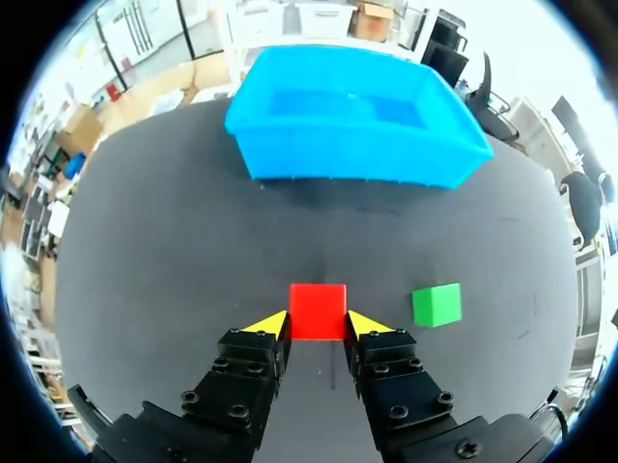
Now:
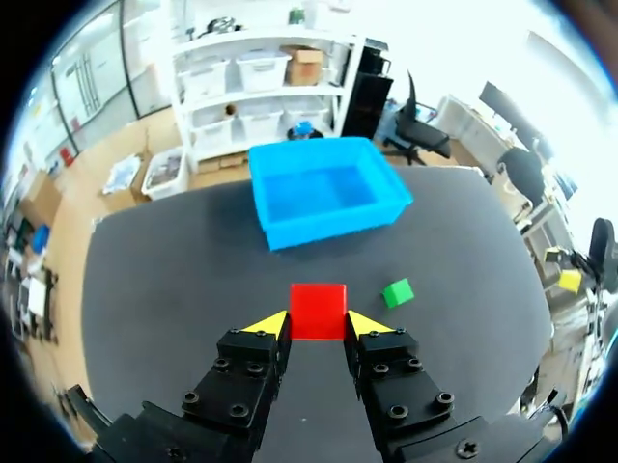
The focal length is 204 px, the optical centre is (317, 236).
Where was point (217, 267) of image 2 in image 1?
[179, 190]
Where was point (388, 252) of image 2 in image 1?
[441, 228]
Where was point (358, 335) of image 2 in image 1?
on the gripper
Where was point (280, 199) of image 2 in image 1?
[295, 115]
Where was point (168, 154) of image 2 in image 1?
[215, 91]
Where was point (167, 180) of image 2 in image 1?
hidden
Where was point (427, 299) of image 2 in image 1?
[473, 322]
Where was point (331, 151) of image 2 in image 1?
[383, 74]
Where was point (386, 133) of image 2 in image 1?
hidden
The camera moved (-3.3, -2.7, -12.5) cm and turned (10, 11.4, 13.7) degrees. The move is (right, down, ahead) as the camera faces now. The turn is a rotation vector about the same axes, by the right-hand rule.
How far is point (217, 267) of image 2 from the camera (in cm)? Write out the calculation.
Match in image 1: (179, 190)
Lens distortion: too large to triangulate
Depth by eye ≈ 26.5 cm
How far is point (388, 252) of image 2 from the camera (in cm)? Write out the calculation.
Match in image 1: (441, 228)
Lens distortion: too large to triangulate
Depth by eye ≈ 32.2 cm
